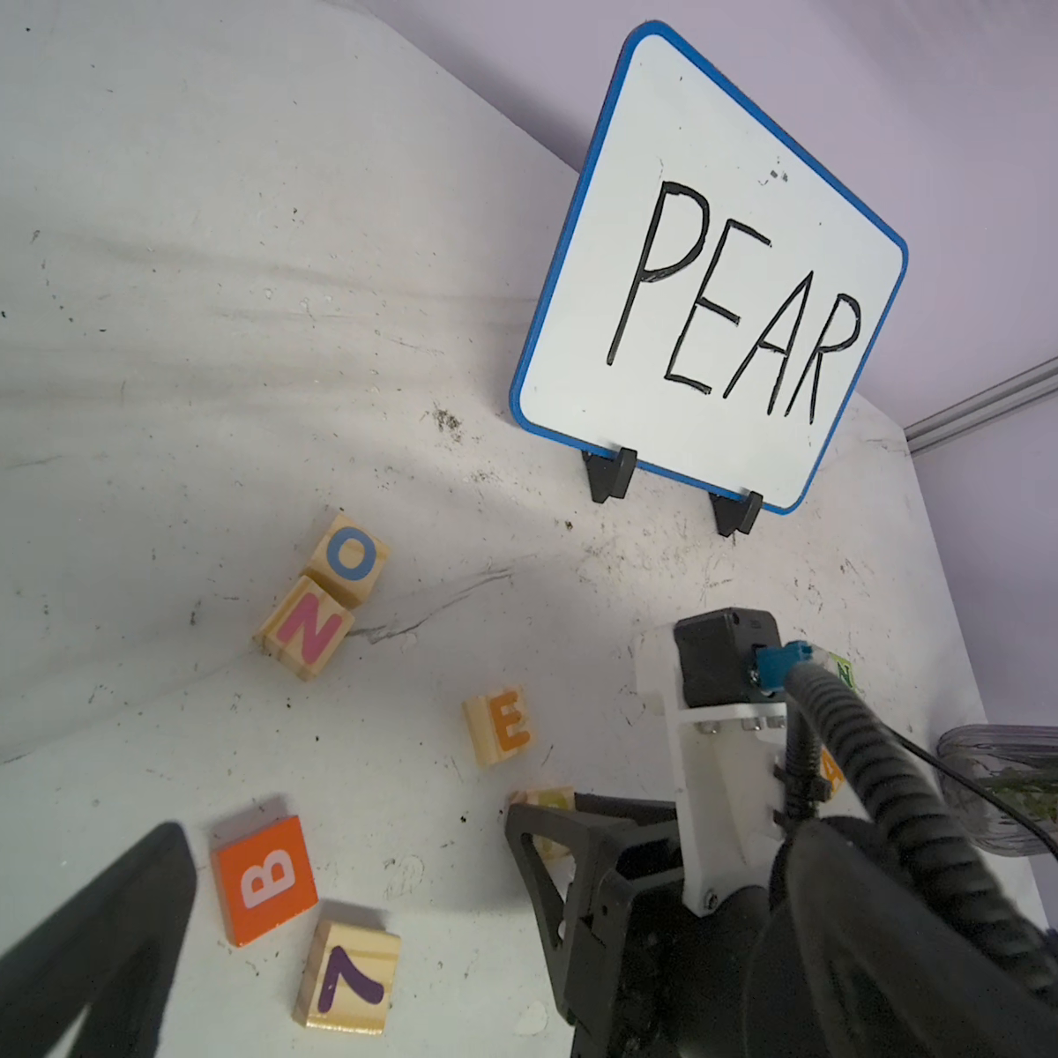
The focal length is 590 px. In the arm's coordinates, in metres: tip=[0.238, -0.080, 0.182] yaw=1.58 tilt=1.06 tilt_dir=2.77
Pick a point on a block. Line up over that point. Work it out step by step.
Block: at (351, 957)
Spot straight below the gripper: (254, 853)
Offset right in the image ≈ 0.041 m
Offset up in the image ≈ -0.031 m
Image right, in the arm's axes = (cos(yaw), sin(yaw)) = (cos(1.58), sin(1.58)) = (-0.009, 1.000)
Image up, in the arm's axes = (-sin(yaw), cos(yaw)) = (-1.000, -0.009)
Move = offset right · image right + offset up · image up = 0.041 · (-0.009, 1.000) + (-0.031) · (-1.000, -0.009) = (0.031, 0.041) m
Target = tip + move = (0.238, -0.080) + (0.031, 0.041) = (0.269, -0.039) m
Length of the move = √(0.031² + 0.041²) = 0.051 m
Lined up already (within 0.02 m)? 0.051 ≥ 0.02, so no
